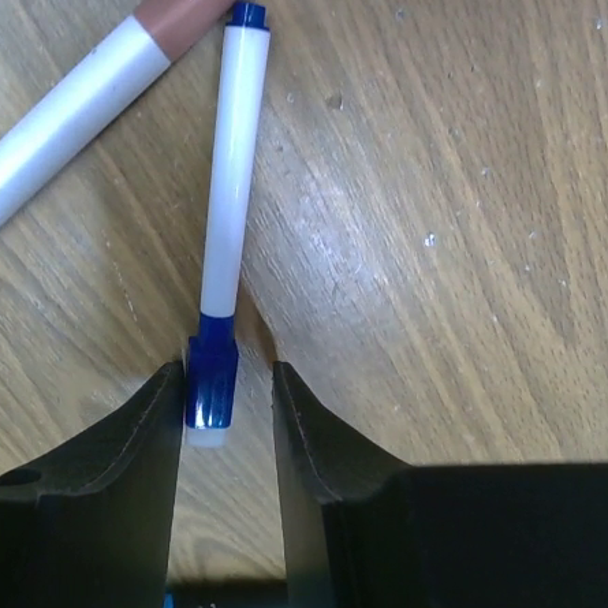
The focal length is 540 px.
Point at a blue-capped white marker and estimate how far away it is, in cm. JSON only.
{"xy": [212, 361], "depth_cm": 13.9}
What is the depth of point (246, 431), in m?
0.164
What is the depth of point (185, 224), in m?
0.136
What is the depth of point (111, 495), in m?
0.072
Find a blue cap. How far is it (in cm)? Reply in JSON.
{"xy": [249, 14], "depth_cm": 11.2}
